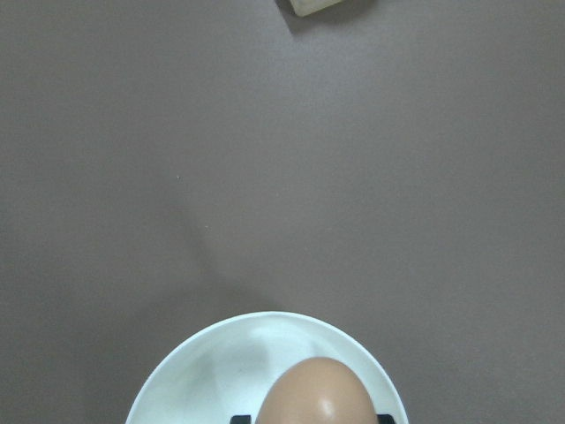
Question: What's the camera depth reading for the point at <56, 360>? A rough figure will do.
Answer: Approximately 9 in

Question: Checking: how far is the point at <268, 40> from my camera right now? A rough figure will do.
Answer: Approximately 11 in

Question: Estimate the distance that separates the point at <408, 347> and the point at <287, 238>. A rough figure will do.
Answer: Approximately 4 in

